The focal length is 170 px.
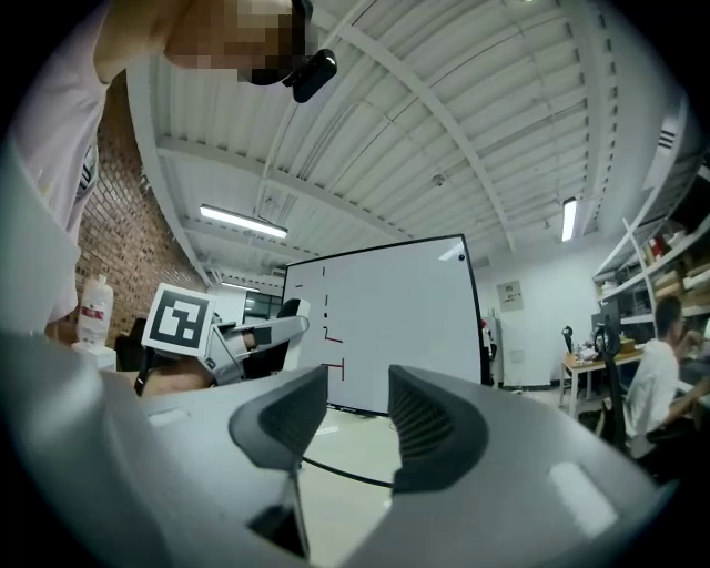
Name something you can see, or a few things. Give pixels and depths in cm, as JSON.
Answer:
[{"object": "whiteboard", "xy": [393, 316], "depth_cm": 81.2}]

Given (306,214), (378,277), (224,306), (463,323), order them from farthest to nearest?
(224,306) → (306,214) → (378,277) → (463,323)

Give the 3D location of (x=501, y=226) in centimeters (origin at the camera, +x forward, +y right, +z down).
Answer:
(234.1, 256.1, -100.3)

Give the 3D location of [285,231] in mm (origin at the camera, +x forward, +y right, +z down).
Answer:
(2092, -961, -699)

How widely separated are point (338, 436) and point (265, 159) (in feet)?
7.74

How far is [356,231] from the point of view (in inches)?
110.19

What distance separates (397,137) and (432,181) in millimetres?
719

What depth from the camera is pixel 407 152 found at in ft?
4.66

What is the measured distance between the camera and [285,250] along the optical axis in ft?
10.44

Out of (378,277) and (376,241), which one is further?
(376,241)

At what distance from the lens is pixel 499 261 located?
3144 millimetres

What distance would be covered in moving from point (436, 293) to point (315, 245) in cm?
289.1

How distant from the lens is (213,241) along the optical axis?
272.5 cm

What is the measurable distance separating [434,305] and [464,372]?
0.33 metres

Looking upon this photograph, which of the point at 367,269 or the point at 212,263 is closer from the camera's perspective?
the point at 367,269

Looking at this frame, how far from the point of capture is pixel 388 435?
52.2cm

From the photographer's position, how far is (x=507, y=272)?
9.815 ft

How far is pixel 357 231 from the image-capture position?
9.179 ft
